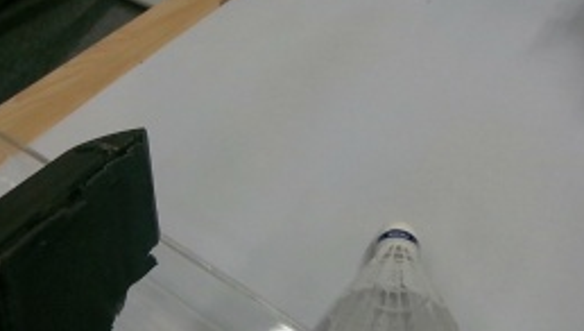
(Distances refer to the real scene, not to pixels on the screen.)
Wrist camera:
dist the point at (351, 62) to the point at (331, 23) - 6 cm
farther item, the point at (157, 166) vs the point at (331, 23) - the point at (331, 23)
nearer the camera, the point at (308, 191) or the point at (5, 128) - the point at (308, 191)
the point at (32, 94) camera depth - 49 cm
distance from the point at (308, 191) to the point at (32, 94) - 31 cm
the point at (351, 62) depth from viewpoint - 43 cm
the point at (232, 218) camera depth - 33 cm
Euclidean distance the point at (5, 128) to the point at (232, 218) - 25 cm
